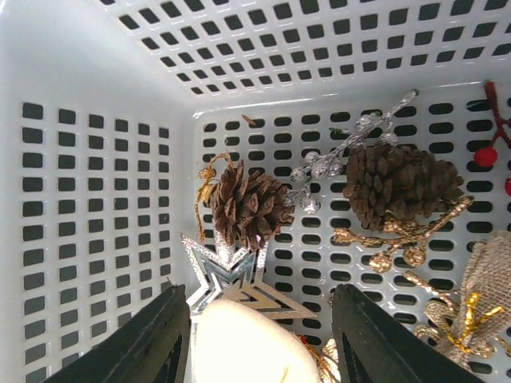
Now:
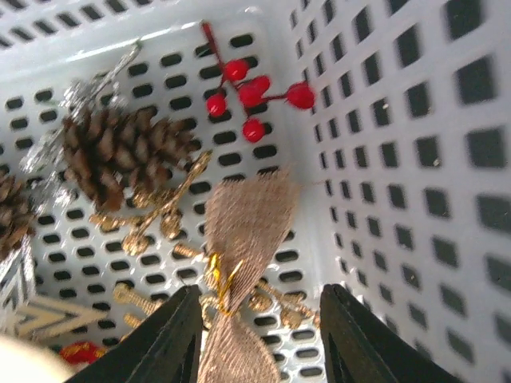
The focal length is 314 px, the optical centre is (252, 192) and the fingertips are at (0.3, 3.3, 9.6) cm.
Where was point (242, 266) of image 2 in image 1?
[498, 313]
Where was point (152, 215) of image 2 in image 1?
[400, 242]
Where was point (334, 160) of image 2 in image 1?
out of view
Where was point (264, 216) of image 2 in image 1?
out of view
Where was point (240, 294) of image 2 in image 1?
[484, 337]
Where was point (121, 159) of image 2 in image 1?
[414, 191]
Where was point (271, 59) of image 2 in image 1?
out of view
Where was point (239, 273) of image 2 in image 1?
[491, 317]
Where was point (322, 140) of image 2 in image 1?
out of view
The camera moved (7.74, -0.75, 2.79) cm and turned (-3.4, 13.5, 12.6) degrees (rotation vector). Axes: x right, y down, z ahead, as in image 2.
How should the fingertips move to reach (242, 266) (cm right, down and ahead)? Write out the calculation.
Match in image 1: (498, 313)
Lens distortion: small
Without the rotation = (498, 313) rotated by (3.4, -13.5, -12.6) degrees = (408, 237)
Disparity in x = 408 - 242 = 166 px
Pixels from centre = 408 - 252 = 156 px
Depth = (focal length * move right - pixels from centre * move ahead) / disparity = (314 * 7.74 - 156 * 2.79) / 166 = (2430.36 - 435.24) / 166 = 1995.12 / 166 = 12.0 cm
Right of the camera = (x - centre x) * depth / focal length = (242 - 252) * 12.0 / 314 = -0.4 cm
Down from the camera = (y - centre y) * depth / focal length = (266 - 192) * 12.0 / 314 = 2.8 cm
Offset = (right, down, depth) - fingertips = (-0.4, 2.8, 12.0) - (0.3, 3.3, 9.6) = (-0.7, -0.5, 2.4) cm
Between the fingers? no
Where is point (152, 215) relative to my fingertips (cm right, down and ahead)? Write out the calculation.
Match in image 1: (400, 242)
Lens distortion: small
Without the rotation = (400, 242) rotated by (3.4, -13.5, -12.6) degrees = (322, 197)
Disparity in x = 322 - 152 = 170 px
Pixels from centre = 322 - 252 = 70 px
Depth = (focal length * move right - pixels from centre * move ahead) / disparity = (314 * 7.74 - 70 * 2.79) / 170 = (2430.36 - 195.3) / 170 = 2235.06 / 170 = 13.1 cm
Right of the camera = (x - centre x) * depth / focal length = (152 - 252) * 13.1 / 314 = -4.2 cm
Down from the camera = (y - centre y) * depth / focal length = (215 - 192) * 13.1 / 314 = 1.0 cm
Offset = (right, down, depth) - fingertips = (-4.2, 1.0, 13.1) - (0.3, 3.3, 9.6) = (-4.5, -2.3, 3.5) cm
Between the fingers? no
